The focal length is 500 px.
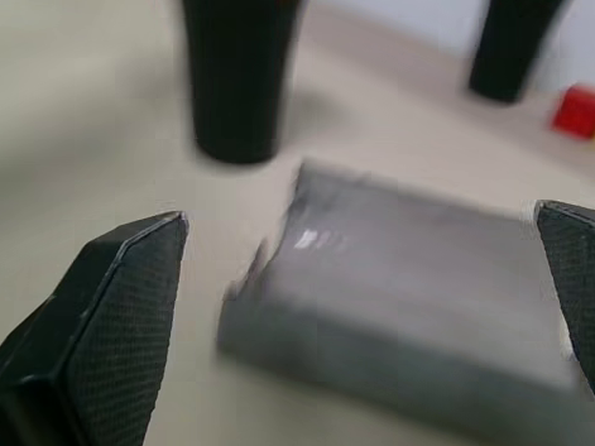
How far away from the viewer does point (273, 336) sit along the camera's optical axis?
194 millimetres

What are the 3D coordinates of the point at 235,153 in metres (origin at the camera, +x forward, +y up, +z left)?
(0.318, 0.044, 0.039)

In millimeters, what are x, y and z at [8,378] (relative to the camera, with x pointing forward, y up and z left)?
(57, -17, 32)

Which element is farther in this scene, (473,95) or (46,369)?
(473,95)

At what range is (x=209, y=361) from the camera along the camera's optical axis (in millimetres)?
200

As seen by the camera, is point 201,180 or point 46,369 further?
point 201,180

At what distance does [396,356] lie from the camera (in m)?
0.188

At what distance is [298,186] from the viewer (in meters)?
0.268

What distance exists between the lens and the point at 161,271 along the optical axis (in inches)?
3.45

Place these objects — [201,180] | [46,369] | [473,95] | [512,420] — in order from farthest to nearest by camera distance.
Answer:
[473,95]
[201,180]
[512,420]
[46,369]

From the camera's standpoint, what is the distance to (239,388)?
19.2 cm

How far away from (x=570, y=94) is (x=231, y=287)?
385 mm

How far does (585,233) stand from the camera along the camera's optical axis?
0.083 m

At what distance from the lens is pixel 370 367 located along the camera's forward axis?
0.190 metres

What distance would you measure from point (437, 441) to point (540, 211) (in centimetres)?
11.4

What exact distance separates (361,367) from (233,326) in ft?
0.170

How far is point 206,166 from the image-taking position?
1.064ft

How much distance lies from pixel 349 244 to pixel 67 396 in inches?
8.47

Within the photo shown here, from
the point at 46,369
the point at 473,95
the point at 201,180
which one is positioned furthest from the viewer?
the point at 473,95

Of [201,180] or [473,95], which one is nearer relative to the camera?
[201,180]

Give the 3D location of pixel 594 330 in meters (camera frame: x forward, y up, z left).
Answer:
(0.081, -0.018, -0.049)

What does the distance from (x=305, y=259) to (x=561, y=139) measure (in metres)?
0.314

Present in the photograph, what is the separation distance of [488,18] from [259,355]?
41.5cm
